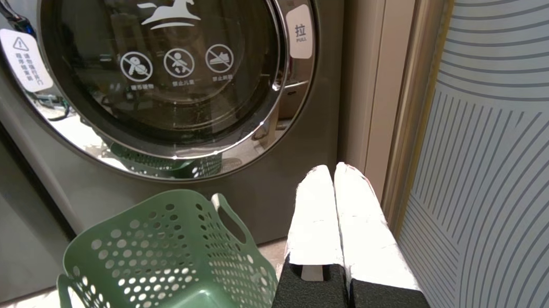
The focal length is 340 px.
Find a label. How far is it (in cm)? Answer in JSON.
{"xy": [19, 45], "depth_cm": 52.6}
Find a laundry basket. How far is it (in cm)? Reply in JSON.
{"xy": [172, 282], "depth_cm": 82.3}
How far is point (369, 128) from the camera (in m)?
0.805
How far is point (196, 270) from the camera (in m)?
0.846
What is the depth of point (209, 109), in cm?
68.6
